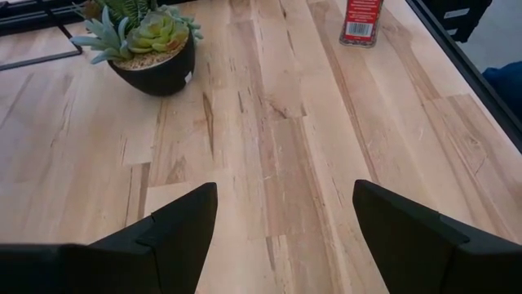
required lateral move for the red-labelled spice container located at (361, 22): right
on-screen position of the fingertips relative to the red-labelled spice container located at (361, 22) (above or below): below
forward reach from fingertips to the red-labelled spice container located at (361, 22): 262mm
